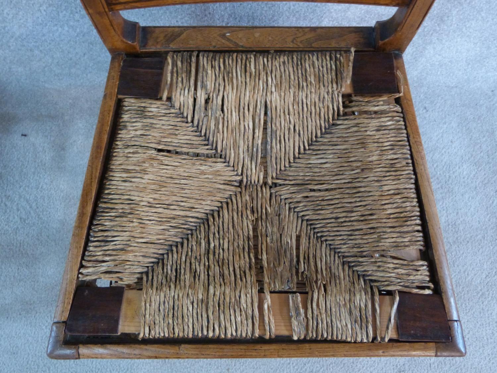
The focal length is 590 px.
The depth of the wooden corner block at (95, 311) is 658 mm.
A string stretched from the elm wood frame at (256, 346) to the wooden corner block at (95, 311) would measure 185 mm.
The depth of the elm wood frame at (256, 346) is 664 mm.
